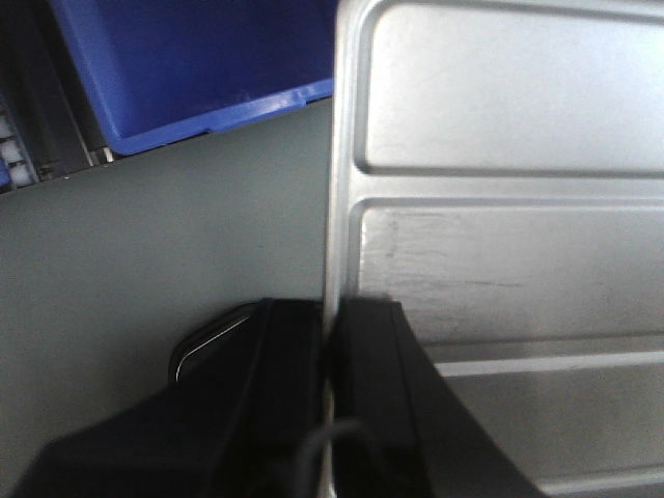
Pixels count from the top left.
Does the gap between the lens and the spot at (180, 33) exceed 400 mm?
yes
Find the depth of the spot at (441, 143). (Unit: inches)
In this image, the depth of the spot at (441, 143) is roughly 5.1 in.
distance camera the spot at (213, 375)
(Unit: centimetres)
The spot at (213, 375) is at a depth of 8.3 cm.
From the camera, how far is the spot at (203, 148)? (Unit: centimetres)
The camera sees the spot at (203, 148) at a depth of 97.5 cm.
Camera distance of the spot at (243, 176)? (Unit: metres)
The camera sees the spot at (243, 176) at a depth of 0.970 m.
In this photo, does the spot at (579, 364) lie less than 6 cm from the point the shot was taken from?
no
